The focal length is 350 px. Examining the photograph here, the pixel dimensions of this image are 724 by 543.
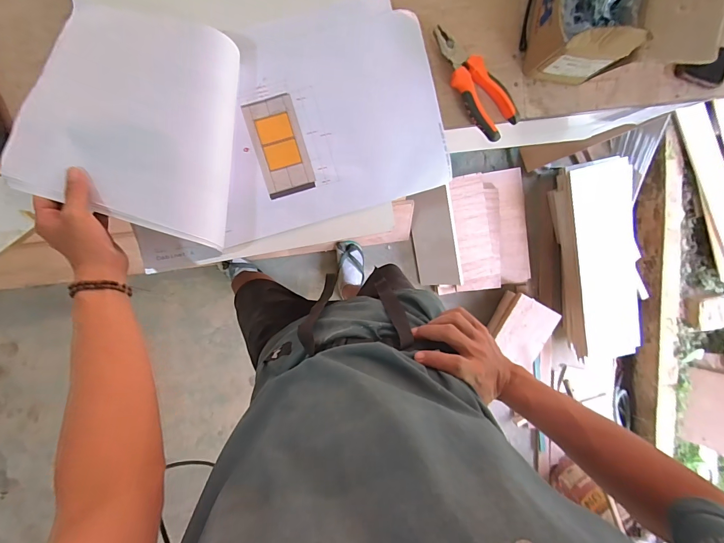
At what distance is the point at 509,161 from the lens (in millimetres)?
1447

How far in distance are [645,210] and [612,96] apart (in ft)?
6.856

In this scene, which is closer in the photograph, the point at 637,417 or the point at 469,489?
the point at 469,489

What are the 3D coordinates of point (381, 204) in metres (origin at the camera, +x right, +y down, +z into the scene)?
(0.029, -0.100, 0.519)

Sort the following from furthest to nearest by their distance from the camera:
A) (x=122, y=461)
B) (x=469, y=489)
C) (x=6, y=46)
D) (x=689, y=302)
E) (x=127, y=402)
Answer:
(x=689, y=302) → (x=6, y=46) → (x=127, y=402) → (x=122, y=461) → (x=469, y=489)

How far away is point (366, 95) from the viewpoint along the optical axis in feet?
1.617

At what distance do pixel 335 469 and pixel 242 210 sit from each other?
373mm

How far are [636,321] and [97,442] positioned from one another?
1.665m

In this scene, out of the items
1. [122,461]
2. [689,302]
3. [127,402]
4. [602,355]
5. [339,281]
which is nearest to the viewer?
[122,461]

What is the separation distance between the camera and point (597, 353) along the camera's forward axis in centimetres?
160.3

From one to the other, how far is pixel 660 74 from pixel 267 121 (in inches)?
25.10

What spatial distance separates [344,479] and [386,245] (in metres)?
1.228

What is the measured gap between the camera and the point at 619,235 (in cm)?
141.4

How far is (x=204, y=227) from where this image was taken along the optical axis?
0.459m

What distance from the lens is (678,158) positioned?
2.033 metres

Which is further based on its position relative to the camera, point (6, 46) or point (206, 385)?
point (206, 385)

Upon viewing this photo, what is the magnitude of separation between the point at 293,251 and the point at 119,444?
1.078m

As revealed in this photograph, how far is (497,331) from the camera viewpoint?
139.4 cm

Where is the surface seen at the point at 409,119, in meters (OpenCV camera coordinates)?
(0.070, -0.221, 0.506)

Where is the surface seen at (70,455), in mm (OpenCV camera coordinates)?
(-264, 167, 314)

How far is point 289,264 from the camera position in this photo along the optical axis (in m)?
1.434

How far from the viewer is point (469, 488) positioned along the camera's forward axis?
0.215 m

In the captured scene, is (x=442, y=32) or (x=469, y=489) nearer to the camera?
(x=469, y=489)
